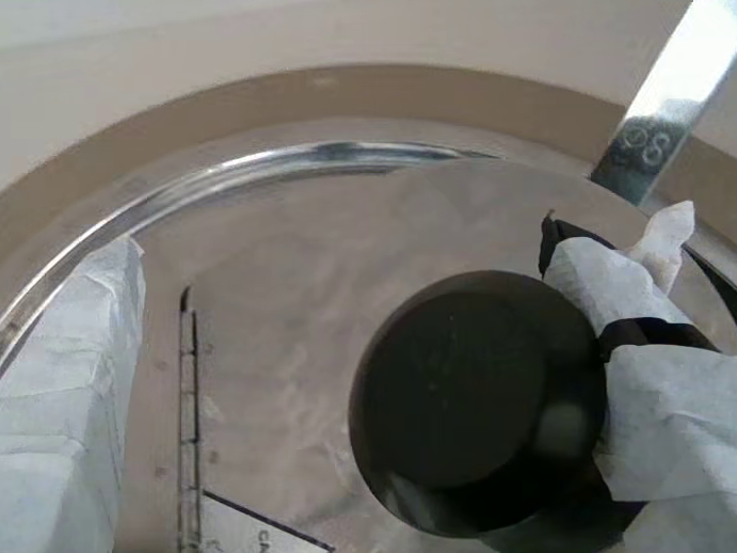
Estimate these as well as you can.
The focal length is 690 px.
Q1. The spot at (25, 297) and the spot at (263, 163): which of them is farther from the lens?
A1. The spot at (263, 163).

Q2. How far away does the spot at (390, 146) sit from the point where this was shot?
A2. 0.216 m.

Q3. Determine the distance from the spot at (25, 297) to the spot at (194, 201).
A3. 0.056 m.

